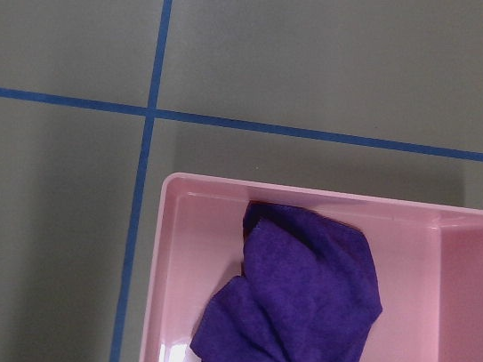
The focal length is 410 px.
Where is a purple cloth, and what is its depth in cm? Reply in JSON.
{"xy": [301, 308], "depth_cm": 40.3}
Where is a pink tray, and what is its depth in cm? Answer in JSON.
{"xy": [440, 256], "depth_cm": 46.0}
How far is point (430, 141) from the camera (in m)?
0.485
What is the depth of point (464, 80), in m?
0.501
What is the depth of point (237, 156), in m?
0.465
